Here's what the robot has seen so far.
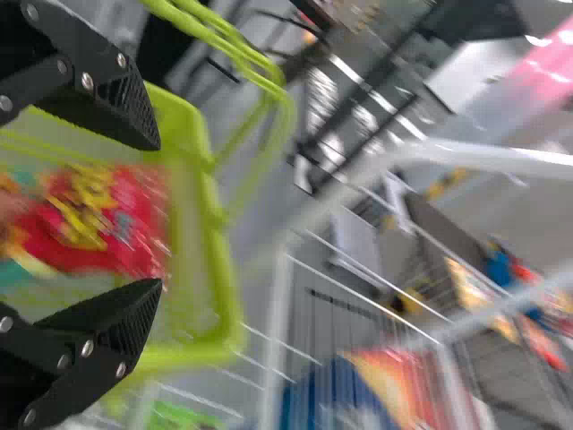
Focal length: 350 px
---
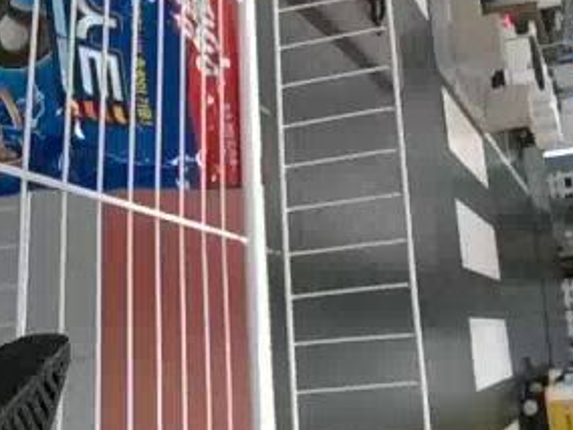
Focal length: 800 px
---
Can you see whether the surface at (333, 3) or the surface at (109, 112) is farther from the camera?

The surface at (333, 3)

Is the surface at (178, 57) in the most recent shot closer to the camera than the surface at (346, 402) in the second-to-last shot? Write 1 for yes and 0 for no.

0

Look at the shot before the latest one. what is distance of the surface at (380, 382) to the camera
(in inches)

Approximately 14.3 in

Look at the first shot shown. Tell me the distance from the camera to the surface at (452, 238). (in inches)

Approximately 52.8 in

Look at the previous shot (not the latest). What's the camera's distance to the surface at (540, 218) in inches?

Approximately 64.1 in

